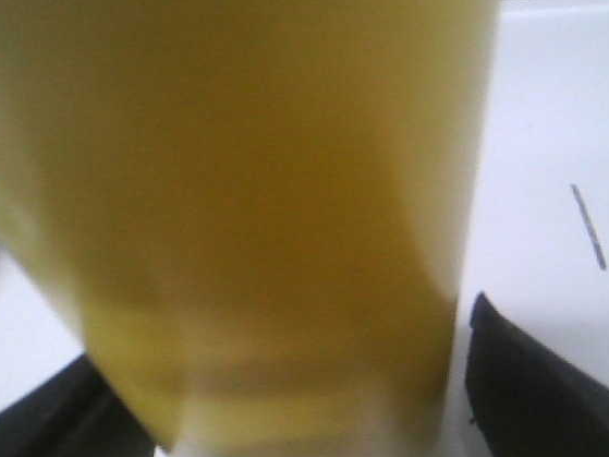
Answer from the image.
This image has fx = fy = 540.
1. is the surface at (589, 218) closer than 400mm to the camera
Yes
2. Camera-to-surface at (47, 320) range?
About 182mm from the camera.
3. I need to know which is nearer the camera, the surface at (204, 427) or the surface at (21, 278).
The surface at (204, 427) is closer.
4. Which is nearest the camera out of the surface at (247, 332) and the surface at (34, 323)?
Pretty sure it's the surface at (247, 332).
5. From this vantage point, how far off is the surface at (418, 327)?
About 98mm from the camera.
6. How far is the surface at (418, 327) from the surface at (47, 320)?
roughly 136mm
